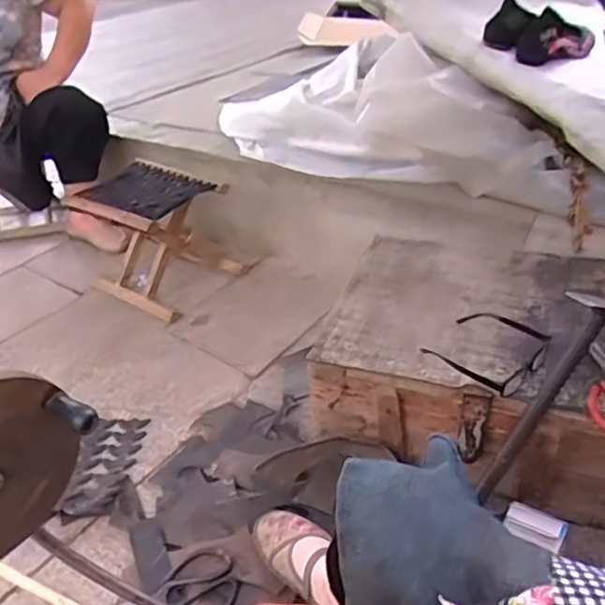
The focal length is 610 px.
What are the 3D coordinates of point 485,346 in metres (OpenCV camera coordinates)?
(0.274, 0.065, 0.913)

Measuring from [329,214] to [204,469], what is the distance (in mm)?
634

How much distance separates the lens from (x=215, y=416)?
1.16 m

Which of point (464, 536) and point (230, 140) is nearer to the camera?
point (464, 536)

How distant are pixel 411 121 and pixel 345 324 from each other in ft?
1.39

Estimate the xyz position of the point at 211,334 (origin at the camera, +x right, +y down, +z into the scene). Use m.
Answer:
(-0.205, 0.073, 1.374)

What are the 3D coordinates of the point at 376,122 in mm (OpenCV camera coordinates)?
(145, -350, 1185)

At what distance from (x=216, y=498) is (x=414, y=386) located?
15.07 inches

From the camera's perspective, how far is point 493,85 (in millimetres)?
1109

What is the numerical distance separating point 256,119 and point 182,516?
1.03 m

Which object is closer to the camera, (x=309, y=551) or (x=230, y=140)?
(x=309, y=551)

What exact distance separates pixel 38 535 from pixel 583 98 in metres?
0.95

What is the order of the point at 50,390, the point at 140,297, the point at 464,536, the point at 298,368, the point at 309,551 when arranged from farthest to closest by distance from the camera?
the point at 140,297, the point at 298,368, the point at 309,551, the point at 50,390, the point at 464,536

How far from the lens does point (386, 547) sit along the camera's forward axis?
42.7cm

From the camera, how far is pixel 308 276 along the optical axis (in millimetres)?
1503

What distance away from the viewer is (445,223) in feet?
4.01

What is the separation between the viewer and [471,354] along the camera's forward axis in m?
0.90

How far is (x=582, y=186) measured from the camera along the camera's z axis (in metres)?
1.04

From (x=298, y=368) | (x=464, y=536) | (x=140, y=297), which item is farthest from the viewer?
(x=140, y=297)

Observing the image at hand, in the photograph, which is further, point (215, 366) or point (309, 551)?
point (215, 366)

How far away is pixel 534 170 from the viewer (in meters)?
1.09

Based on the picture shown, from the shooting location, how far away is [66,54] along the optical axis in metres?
1.62

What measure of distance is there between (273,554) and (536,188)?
0.77 meters
